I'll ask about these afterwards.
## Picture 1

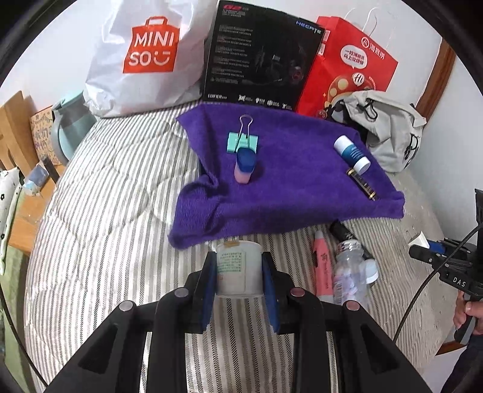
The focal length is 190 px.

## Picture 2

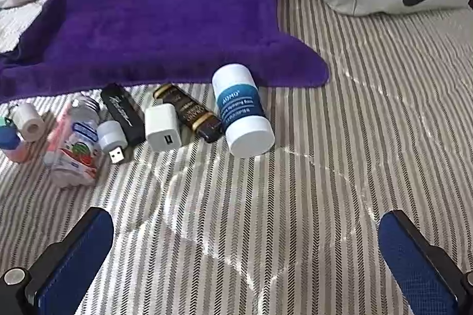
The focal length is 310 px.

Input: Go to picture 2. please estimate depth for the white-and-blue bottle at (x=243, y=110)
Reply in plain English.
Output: 9.2 inches.
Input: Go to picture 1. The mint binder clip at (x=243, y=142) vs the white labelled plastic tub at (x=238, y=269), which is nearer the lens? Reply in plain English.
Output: It's the white labelled plastic tub.
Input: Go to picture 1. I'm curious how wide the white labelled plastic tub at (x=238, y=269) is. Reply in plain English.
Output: roughly 1.0 inches
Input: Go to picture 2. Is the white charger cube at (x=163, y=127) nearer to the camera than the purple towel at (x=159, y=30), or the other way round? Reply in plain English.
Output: The white charger cube sits closer.
